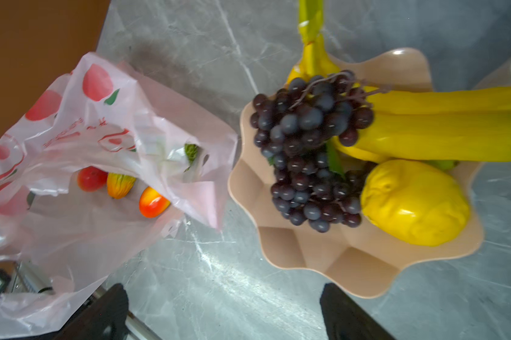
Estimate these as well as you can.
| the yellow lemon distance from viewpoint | 17.2 centimetres |
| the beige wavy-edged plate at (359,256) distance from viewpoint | 23.2 centimetres |
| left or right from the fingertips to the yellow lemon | right |
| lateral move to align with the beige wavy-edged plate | right by 14.8 centimetres |
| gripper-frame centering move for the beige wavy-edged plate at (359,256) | right by 14.8 centimetres; down by 9.0 centimetres |
